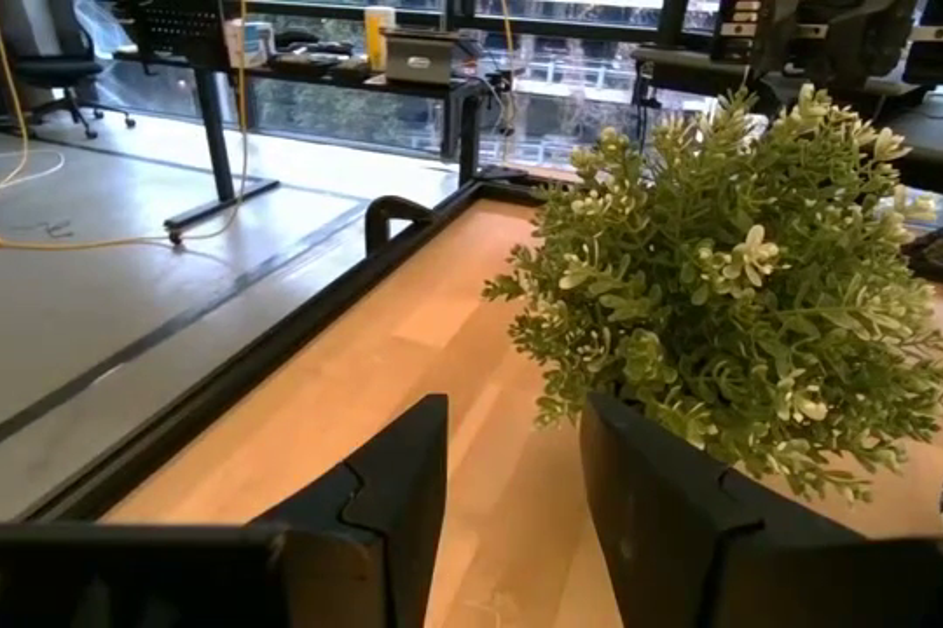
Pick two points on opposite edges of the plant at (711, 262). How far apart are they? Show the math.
True size ≈ 13.7 cm
Opposite edges: (672, 119), (769, 472)
Size in the image = √((769 - 672)² + (472 - 119)²) = 366 px
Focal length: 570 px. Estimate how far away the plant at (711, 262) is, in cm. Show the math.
Distance = focal length × true size / size in the image = 570 × 13.7 / 366 = 21.3 cm
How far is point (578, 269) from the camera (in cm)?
20.4
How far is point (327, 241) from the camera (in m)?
2.478
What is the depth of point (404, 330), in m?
0.450
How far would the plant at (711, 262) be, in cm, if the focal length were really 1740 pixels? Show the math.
Distance = focal length × true size / size in the image = 1740 × 13.7 / 366 = 65.1 cm
